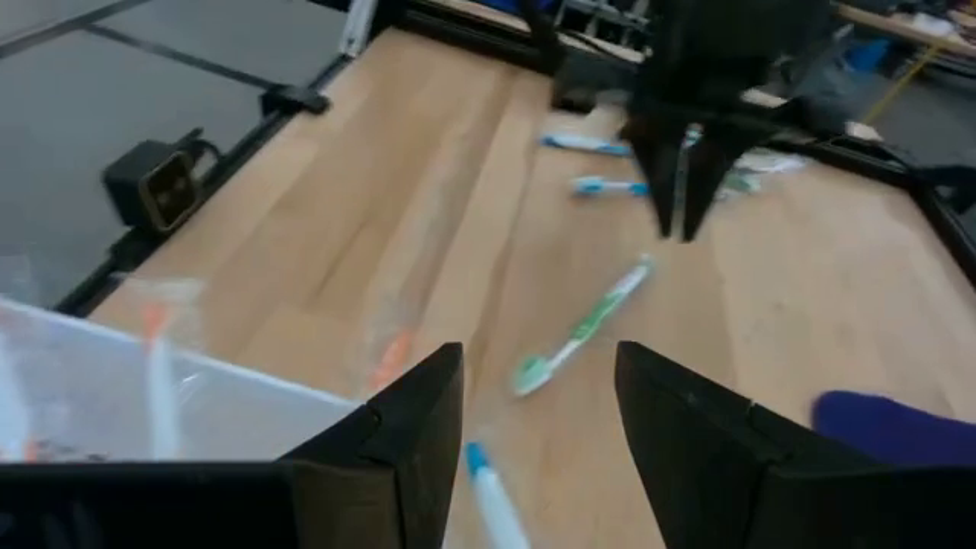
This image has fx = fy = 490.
- How far is the fingertip position from the toothbrush @ (537,371)? In centimeters, please. Return JSON.
- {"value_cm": 22.6}
